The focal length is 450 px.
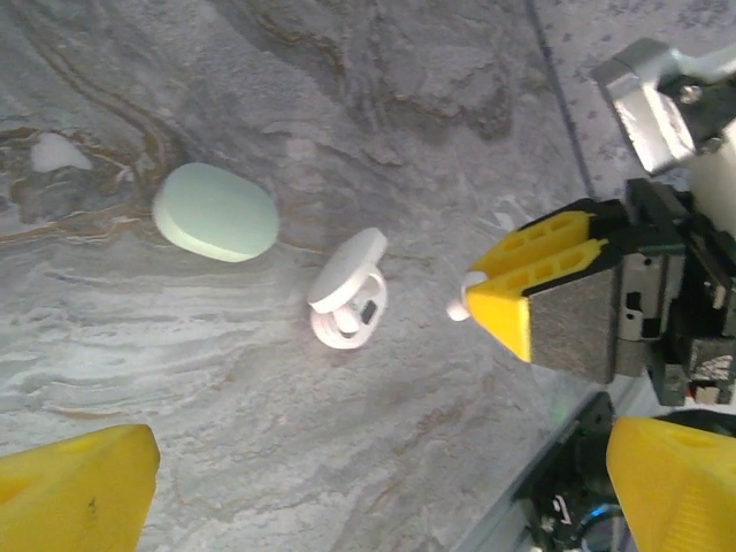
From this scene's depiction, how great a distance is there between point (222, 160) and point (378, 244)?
0.325ft

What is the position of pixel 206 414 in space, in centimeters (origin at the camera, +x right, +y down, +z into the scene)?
(-8.1, 6.7, 21.7)

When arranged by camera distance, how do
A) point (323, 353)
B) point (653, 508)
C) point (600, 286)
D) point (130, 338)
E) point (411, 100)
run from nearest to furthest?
1. point (653, 508)
2. point (600, 286)
3. point (130, 338)
4. point (323, 353)
5. point (411, 100)

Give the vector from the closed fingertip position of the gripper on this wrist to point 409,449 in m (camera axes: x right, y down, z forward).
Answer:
(0.023, 0.079, 0.206)

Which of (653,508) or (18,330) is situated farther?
(18,330)

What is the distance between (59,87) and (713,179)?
27.3cm

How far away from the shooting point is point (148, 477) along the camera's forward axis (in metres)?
0.09

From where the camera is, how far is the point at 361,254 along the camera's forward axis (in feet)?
0.78

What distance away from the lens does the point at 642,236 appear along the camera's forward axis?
0.562 feet

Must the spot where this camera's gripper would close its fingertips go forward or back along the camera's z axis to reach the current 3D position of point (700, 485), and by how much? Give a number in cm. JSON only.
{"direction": "back", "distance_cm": 2.6}

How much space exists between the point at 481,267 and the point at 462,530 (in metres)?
0.21

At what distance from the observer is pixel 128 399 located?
7.71 inches

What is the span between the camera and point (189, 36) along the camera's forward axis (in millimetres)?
251

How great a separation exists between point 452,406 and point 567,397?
183 mm

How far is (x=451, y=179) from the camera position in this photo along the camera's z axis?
0.39 meters

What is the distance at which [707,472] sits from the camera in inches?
2.61

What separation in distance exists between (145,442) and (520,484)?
14.06 inches

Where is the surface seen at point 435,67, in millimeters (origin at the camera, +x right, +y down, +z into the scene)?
(57, -193, 413)

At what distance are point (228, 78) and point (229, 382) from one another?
0.569 feet

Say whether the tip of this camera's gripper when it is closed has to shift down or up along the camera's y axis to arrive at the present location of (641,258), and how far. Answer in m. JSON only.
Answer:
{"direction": "up", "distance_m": 0.042}

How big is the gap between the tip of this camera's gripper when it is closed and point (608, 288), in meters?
0.12

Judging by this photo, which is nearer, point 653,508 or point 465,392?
point 653,508

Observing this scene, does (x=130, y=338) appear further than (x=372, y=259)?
No

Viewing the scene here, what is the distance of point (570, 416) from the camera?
451mm

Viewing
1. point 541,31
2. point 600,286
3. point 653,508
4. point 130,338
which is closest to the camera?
point 653,508

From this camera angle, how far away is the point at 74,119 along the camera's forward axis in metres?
0.20

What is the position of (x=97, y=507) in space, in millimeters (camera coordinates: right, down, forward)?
(-46, 39, 75)
